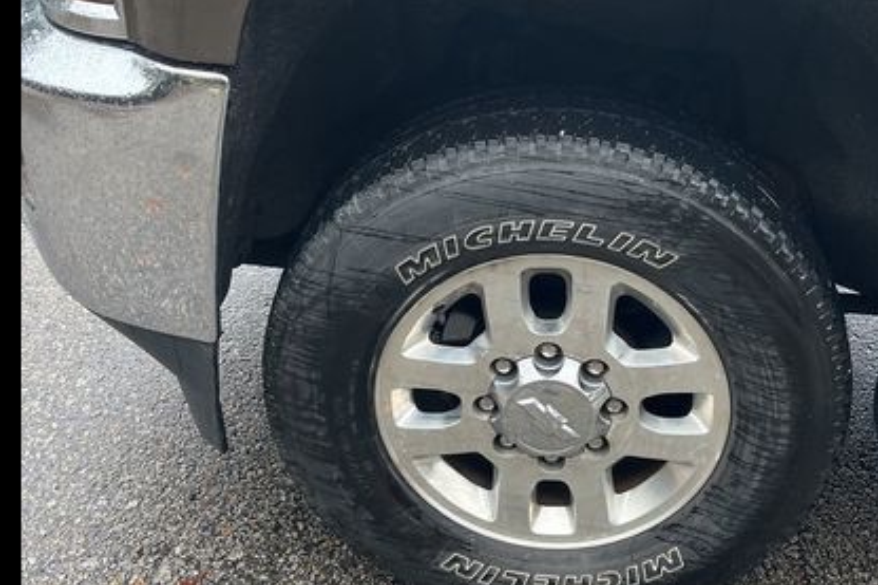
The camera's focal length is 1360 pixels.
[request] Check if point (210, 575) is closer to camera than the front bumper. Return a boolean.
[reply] False
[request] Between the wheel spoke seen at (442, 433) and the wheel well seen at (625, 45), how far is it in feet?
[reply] 2.1 ft
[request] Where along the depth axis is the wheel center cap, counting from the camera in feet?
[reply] 6.2 ft
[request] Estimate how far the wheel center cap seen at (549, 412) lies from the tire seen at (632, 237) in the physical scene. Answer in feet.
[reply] 0.9 ft
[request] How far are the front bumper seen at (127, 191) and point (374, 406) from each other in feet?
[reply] 1.5 ft
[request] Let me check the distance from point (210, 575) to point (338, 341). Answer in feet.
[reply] 1.7 ft
